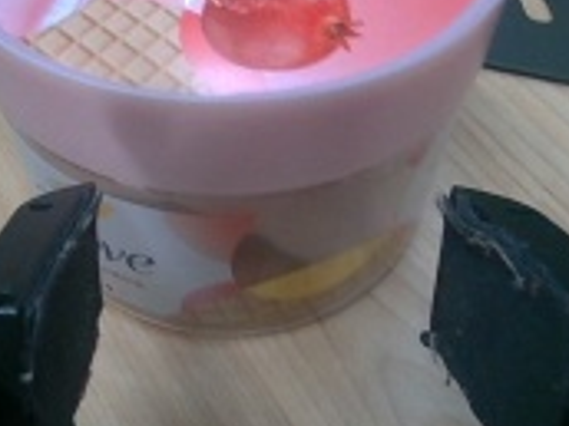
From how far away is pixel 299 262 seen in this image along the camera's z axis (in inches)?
4.99

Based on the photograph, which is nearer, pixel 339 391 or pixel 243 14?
pixel 243 14

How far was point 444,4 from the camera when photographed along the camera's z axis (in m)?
0.11

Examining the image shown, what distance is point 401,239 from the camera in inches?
6.02

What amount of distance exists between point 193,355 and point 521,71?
0.12 metres

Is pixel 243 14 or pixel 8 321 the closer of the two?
pixel 8 321

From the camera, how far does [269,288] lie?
0.13m

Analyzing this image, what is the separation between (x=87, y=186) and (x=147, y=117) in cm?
2.0

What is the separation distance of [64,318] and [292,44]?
0.160 ft

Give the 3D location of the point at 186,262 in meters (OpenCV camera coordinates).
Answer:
(-0.017, 0.009, 0.123)

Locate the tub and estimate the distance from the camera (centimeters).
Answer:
(236,14), 10.2 centimeters

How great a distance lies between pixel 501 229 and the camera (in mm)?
89

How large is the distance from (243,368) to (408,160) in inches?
2.36

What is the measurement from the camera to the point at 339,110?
9.8cm

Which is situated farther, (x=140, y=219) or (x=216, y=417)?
(x=216, y=417)

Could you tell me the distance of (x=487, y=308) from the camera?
0.295 ft

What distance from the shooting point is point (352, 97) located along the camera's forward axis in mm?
97

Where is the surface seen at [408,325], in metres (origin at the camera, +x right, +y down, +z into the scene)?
(0.025, 0.023, 0.155)
